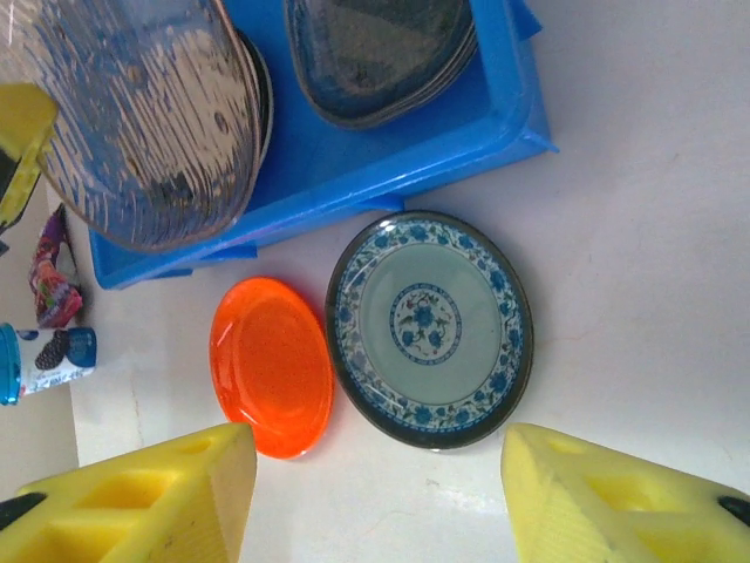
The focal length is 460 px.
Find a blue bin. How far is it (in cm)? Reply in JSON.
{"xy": [355, 175], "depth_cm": 21.0}
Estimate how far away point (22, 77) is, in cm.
22.2
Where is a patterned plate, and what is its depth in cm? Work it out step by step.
Location: (428, 316)
Edges: (391, 216), (467, 443)
Apparent span = √((467 − 391)² + (443 − 216)²) = 239 px
Actual span ≈ 14.8 cm
Depth = focal length × actual span ÷ apparent span = 460 × 14.8 ÷ 239 = 28.5 cm
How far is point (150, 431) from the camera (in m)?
0.537
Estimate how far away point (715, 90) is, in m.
0.206
